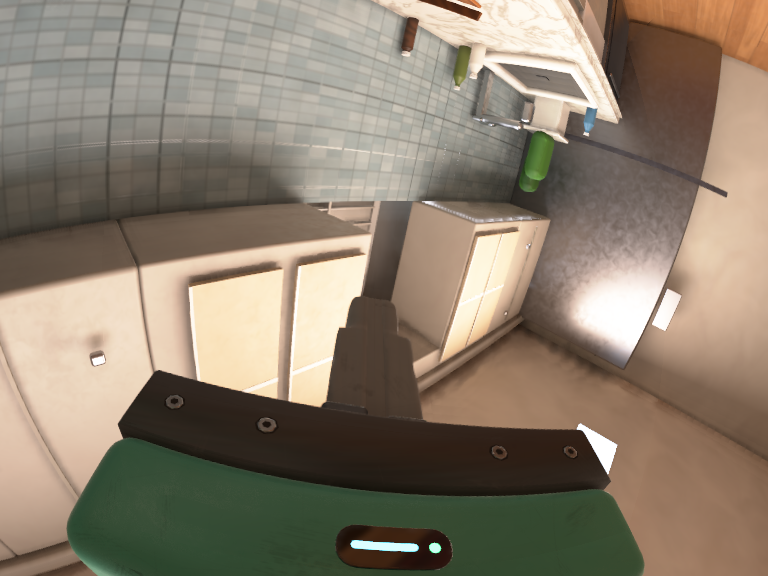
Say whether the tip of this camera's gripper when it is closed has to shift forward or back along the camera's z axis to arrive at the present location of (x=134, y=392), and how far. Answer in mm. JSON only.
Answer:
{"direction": "forward", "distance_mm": 537}

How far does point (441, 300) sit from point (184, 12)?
65.66 inches

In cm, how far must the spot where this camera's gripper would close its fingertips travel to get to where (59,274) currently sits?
72.6

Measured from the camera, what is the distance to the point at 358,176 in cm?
148.0

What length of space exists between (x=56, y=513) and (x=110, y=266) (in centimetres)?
77.9

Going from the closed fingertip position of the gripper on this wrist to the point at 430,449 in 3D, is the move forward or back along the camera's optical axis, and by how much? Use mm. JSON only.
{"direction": "back", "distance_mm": 94}

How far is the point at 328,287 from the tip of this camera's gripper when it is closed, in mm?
887

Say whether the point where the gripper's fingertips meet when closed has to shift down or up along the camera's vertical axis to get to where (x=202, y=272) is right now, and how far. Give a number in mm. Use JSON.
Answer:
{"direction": "up", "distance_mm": 48}

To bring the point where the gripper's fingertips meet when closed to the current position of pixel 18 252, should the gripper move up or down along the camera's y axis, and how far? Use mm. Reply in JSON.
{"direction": "up", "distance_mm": 97}

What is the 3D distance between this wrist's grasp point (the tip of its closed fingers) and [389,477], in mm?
105

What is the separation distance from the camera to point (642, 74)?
177.1 cm

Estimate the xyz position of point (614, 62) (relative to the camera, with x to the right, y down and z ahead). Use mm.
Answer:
(1436, -1404, 1603)

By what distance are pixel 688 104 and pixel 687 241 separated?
1007 millimetres

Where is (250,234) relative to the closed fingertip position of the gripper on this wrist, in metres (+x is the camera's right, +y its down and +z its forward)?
(-0.347, -0.155, 0.735)

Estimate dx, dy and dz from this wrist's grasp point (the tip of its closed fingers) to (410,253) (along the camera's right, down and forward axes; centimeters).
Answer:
(14.9, -19.9, 176.3)

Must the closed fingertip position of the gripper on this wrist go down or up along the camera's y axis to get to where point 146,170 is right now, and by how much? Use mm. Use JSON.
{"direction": "up", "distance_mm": 353}

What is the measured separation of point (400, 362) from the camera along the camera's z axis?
0.389 feet

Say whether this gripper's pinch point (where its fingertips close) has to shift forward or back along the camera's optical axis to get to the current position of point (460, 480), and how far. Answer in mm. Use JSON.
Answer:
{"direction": "back", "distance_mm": 101}

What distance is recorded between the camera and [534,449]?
7.4 centimetres

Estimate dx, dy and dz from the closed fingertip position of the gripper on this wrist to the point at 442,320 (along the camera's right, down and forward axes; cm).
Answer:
(31.3, 15.7, 170.0)
